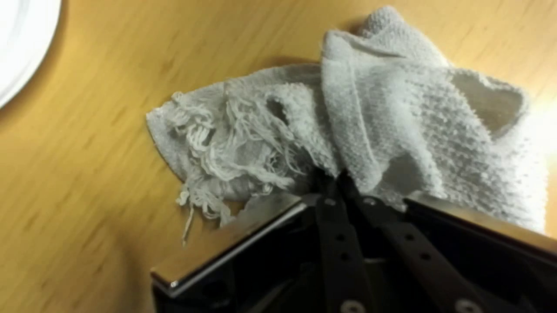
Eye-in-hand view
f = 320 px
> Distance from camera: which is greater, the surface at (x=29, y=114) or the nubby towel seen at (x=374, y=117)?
the surface at (x=29, y=114)
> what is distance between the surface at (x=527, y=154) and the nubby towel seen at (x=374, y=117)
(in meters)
0.066 m
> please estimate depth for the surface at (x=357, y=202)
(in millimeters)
128 mm
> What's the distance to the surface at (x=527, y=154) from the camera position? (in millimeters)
136 mm
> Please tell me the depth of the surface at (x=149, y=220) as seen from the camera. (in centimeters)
18.4 cm
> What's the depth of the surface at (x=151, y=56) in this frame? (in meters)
0.184 m
